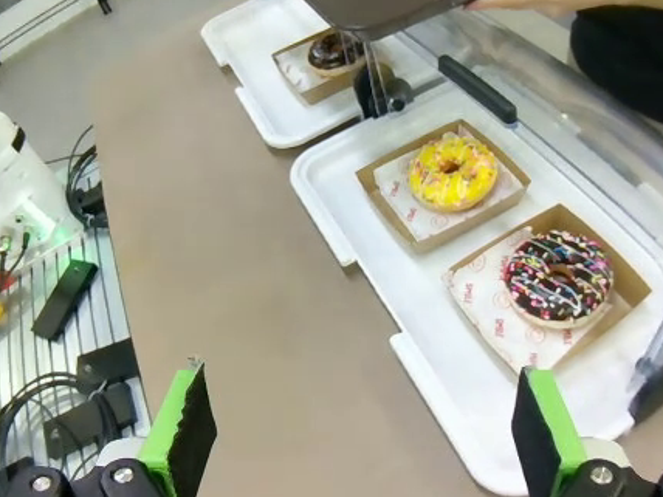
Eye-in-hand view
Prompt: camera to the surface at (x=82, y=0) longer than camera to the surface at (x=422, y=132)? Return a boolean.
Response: True

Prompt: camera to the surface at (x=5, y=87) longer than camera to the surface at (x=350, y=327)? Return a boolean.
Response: True

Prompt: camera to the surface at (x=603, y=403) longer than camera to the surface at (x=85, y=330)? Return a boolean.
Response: False

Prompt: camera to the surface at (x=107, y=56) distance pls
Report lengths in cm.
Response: Roughly 293.9 centimeters.

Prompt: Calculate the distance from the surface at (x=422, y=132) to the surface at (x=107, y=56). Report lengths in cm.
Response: Roughly 285.1 centimeters.

